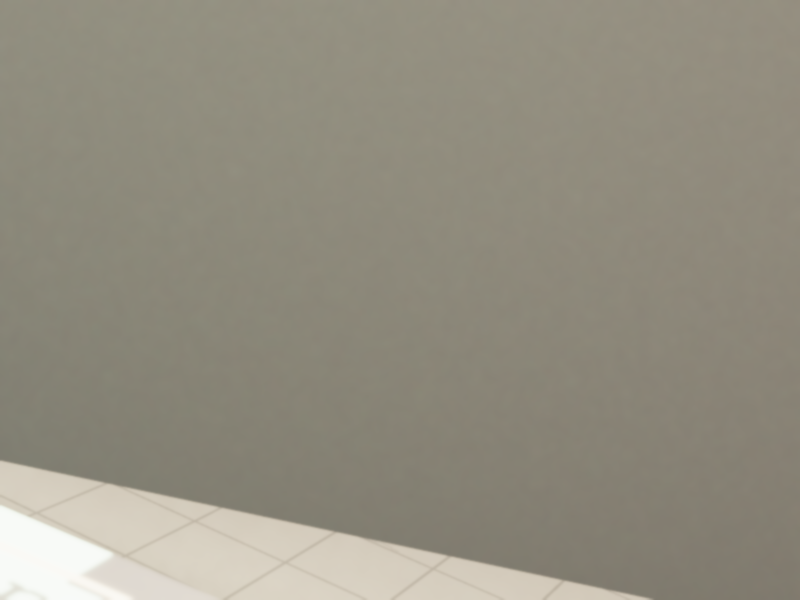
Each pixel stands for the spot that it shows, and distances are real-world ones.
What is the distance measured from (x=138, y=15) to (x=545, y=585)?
172 mm

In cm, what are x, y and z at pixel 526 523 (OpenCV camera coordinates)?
(3.2, 5.7, 34.7)

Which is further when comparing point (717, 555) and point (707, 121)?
point (717, 555)

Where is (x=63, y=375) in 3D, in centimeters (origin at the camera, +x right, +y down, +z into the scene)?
(-8.5, 1.9, 34.3)

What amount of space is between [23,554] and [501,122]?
191mm

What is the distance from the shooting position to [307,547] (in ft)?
1.113

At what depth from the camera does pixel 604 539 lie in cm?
34.8

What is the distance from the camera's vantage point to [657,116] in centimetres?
31.8

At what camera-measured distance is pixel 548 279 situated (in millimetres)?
330

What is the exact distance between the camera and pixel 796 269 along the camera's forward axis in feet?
1.071

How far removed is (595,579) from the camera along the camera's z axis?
1.151 ft

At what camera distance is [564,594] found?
344 mm

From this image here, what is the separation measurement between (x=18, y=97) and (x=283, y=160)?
0.065m

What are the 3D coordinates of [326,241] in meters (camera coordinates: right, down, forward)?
(-0.018, -0.014, 0.330)

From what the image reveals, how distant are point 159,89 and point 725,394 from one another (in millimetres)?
156

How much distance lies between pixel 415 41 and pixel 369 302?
0.210ft

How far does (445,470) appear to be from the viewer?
0.345 metres

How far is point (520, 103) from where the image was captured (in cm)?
31.9

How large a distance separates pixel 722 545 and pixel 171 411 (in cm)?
14.4

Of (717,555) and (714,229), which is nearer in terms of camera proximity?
(714,229)

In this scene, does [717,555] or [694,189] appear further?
[717,555]
